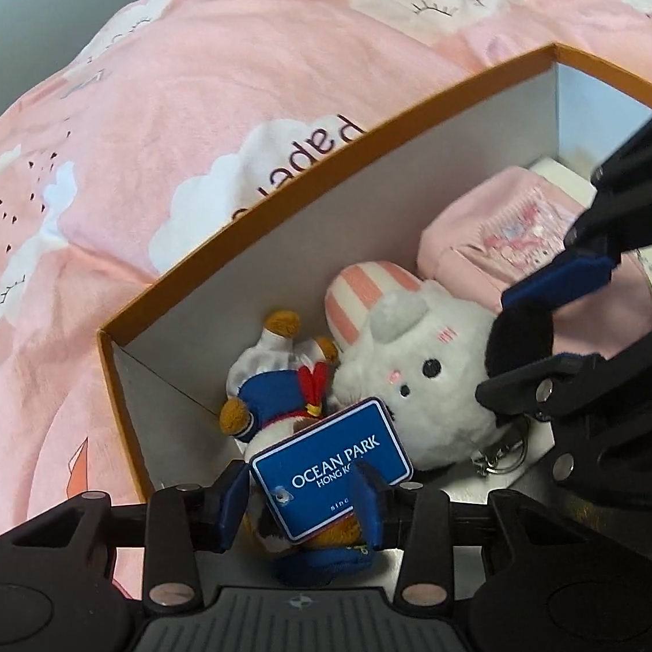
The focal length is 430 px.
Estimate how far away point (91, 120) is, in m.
0.32
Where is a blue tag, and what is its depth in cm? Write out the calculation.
Location: (302, 474)
Opposite edges: (270, 502), (396, 435)
Span in the image = sqrt((396 - 270)^2 + (502 - 435)^2) = 143 px
Actual span ≈ 5.7 cm
Distance from the camera = focal length * actual span / span in the image = 430 * 5.7 / 143 = 17.1 cm
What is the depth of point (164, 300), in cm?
17.6
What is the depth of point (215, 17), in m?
0.29
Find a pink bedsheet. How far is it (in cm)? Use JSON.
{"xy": [206, 94], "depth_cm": 27.0}
